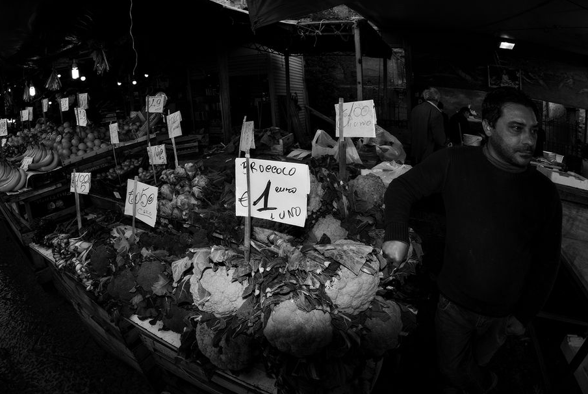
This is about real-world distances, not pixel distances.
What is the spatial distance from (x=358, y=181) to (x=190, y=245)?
5.46 feet

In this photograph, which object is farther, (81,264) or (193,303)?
(81,264)

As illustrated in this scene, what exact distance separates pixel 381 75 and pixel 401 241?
39.7 ft

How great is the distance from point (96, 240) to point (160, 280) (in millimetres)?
1488

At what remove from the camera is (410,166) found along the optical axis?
3267 millimetres

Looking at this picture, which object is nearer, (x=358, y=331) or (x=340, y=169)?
(x=358, y=331)

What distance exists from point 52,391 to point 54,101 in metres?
10.0

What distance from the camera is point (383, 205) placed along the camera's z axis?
2.68m

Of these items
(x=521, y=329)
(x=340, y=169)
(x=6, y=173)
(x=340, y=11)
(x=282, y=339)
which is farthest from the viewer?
(x=340, y=11)

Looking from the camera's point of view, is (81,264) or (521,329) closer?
(521,329)

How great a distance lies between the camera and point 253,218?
8.23 ft

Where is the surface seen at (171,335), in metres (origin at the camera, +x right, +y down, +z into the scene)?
(-0.91, 1.03, 2.25)

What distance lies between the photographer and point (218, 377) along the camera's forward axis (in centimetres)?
201

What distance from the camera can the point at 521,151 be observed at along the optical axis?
161 cm

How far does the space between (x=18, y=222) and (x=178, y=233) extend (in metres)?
3.63

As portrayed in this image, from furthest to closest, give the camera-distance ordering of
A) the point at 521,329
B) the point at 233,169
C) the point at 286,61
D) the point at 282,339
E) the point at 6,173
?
the point at 286,61 > the point at 6,173 > the point at 233,169 > the point at 521,329 > the point at 282,339

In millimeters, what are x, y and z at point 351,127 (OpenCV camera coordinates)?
(548, -664, 2774)

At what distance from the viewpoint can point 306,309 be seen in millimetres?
1650

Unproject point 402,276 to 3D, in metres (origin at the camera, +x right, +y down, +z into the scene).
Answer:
(0.76, 0.55, 2.04)

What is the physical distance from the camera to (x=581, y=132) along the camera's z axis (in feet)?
26.2

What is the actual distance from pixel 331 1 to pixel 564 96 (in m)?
9.68

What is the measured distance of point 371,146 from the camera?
4053mm

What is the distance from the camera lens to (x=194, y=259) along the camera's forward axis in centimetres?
205
